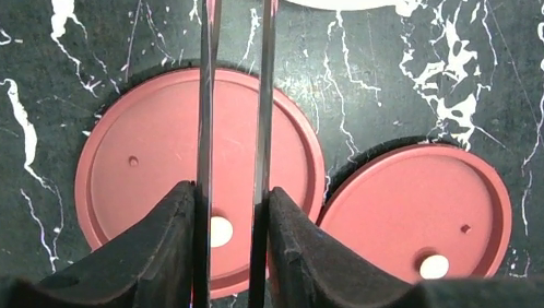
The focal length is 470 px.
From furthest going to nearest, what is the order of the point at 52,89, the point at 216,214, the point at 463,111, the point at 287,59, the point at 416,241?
1. the point at 416,241
2. the point at 463,111
3. the point at 216,214
4. the point at 287,59
5. the point at 52,89

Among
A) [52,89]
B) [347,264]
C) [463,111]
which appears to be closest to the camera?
[347,264]

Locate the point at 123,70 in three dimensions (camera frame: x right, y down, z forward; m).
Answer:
(-0.080, -0.045, 0.248)

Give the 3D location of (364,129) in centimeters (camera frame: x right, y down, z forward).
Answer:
(5.7, -1.6, 30.0)

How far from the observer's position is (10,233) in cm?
26.5

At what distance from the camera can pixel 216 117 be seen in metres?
0.27

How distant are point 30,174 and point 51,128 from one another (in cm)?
3.0

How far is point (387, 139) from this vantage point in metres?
0.31

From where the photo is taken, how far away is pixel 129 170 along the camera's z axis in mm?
267

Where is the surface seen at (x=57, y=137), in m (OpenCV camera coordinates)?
(-0.119, -0.009, 0.252)

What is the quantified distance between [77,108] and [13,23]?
0.05 metres

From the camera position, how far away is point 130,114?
0.25m

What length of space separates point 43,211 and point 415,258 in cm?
25.0

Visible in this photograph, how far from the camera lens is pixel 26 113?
9.56 inches

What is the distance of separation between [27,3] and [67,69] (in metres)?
0.04

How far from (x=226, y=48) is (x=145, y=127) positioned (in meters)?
0.06

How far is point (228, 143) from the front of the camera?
27.6cm

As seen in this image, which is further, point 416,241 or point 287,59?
point 416,241

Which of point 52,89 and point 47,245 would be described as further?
point 47,245

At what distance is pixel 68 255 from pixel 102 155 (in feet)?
0.23

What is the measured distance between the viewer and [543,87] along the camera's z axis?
32.3cm

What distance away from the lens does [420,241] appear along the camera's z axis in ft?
1.12

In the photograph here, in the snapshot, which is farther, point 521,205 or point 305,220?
point 521,205
